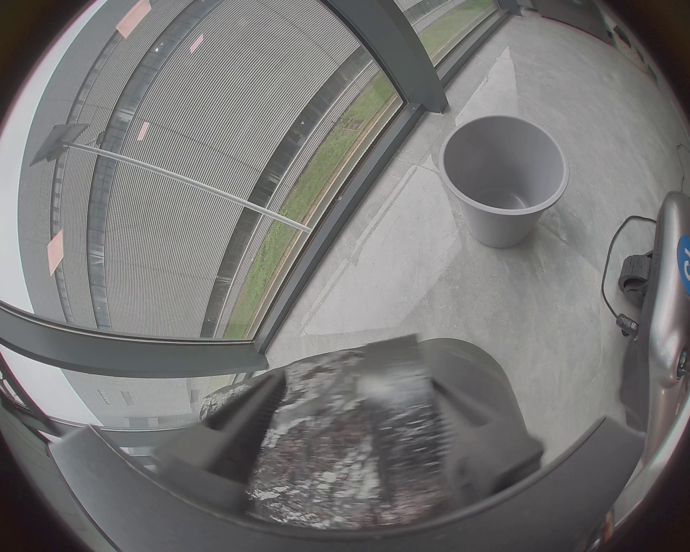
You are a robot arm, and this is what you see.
Q: How far does pixel [241, 244] lie from the point of view of this shot in centimeters? No need to be exact.
A: 58 centimetres
Q: Which one is less deep in the scene, pixel [217, 326] or pixel [497, 283]?
A: pixel [497, 283]
Q: Between pixel [364, 212] and pixel [188, 176], which is nearer the lens?
A: pixel [188, 176]
Q: distance pixel [241, 244] and pixel [217, 326]
Answer in centimeters. No need to be exact.
A: 40 centimetres
Q: how about pixel [401, 148], is it farther than 40 centimetres from the camera
Return a boolean.
A: true
Q: Checking: how far is pixel [380, 275] from my camera right now in centimeters? No need to be exact.
A: 59 centimetres
Q: Give the 3D distance separating pixel [364, 212] and pixel [380, 275]. Answer in centimeters. No need to be exact.
A: 25 centimetres
Q: Measure pixel [497, 283] to pixel [188, 176], straight line. Answer in centimeters. No need to be exact.
A: 87 centimetres
